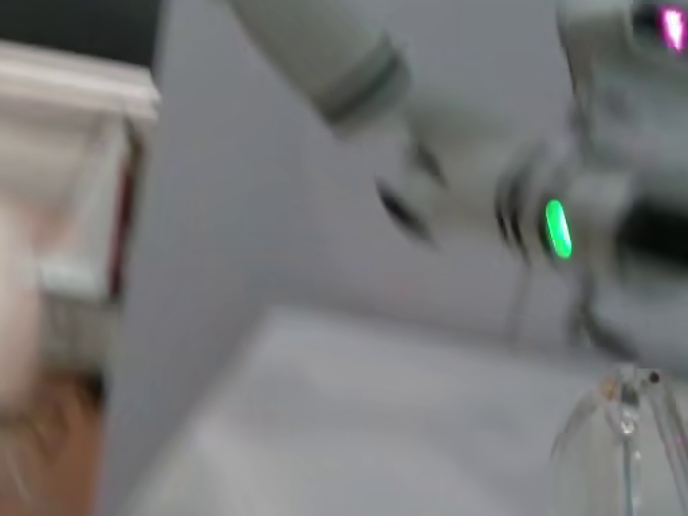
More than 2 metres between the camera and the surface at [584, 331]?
no
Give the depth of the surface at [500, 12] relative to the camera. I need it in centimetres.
66.3 centimetres
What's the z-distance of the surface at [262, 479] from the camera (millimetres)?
469 millimetres
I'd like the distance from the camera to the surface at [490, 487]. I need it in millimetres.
502 millimetres
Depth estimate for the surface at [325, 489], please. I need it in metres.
0.468 metres
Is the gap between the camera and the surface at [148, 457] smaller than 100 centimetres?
yes
